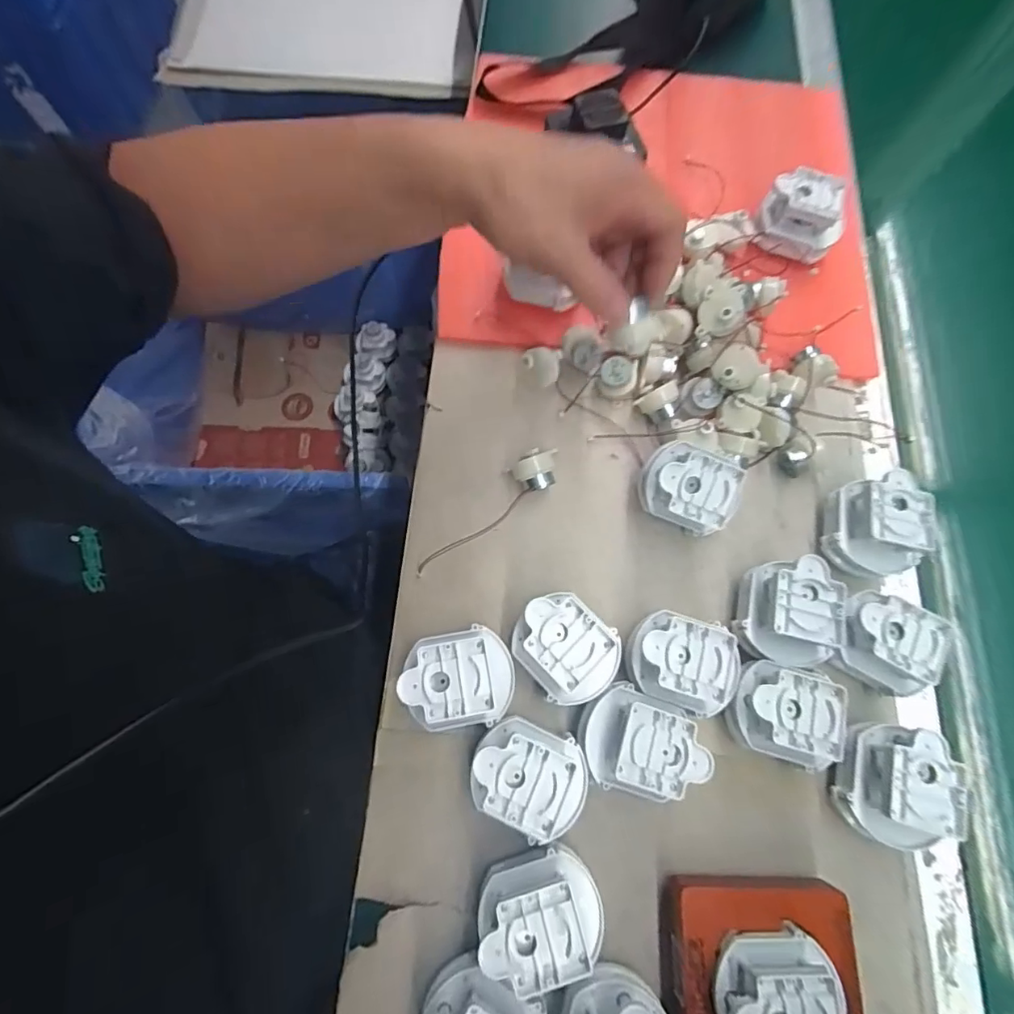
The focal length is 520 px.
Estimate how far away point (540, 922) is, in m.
0.28
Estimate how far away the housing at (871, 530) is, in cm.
38.3
